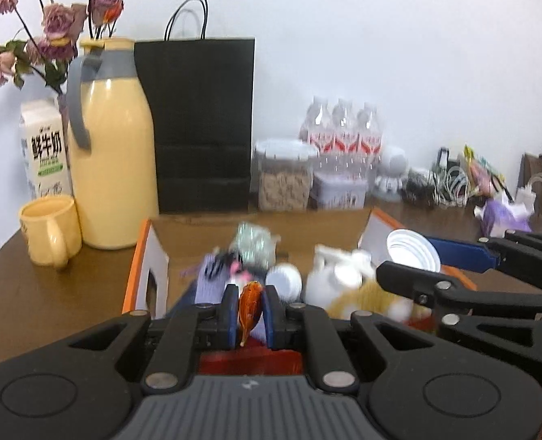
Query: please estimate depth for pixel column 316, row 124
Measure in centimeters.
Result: The depth is 64.4cm.
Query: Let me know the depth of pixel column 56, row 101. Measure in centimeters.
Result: The camera is 42.2cm from pixel column 56, row 101.
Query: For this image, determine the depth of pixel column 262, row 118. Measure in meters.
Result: Its depth is about 0.640m.
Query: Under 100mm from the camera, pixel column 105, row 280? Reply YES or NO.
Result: NO.
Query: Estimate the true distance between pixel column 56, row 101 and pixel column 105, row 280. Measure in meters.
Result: It's about 0.354m.
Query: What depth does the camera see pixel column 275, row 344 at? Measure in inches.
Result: That's 3.6in.
